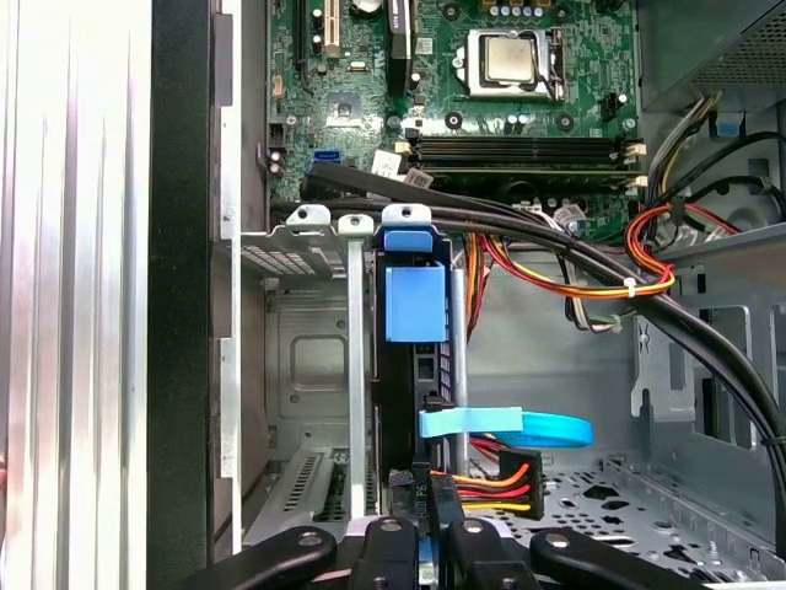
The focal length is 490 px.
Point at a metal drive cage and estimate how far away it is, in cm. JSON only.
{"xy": [356, 357], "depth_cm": 17.0}
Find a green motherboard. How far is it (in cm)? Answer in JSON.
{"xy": [370, 74], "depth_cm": 31.7}
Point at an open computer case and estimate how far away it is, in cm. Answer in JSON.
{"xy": [186, 246], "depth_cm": 15.0}
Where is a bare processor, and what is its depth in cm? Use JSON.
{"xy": [510, 59], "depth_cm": 31.5}
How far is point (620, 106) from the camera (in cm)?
31.9
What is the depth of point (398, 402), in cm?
17.2
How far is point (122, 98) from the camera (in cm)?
32.5
